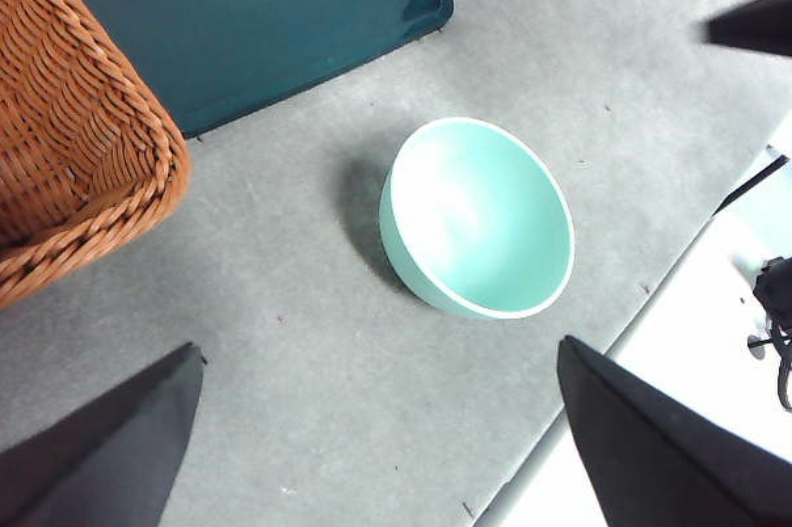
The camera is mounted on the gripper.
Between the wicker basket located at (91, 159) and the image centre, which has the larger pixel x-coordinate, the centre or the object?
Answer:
the centre
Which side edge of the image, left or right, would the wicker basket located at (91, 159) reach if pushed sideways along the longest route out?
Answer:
right
